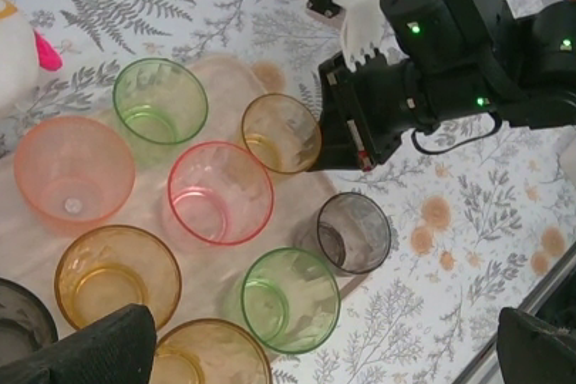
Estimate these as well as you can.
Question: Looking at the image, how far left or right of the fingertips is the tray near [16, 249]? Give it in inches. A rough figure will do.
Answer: About 10in to the left.

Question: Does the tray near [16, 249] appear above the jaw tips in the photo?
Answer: Yes.

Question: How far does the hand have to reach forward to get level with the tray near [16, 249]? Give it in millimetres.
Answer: Looks like 196mm.

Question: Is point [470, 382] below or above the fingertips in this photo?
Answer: In the photo, point [470, 382] is below the fingertips.

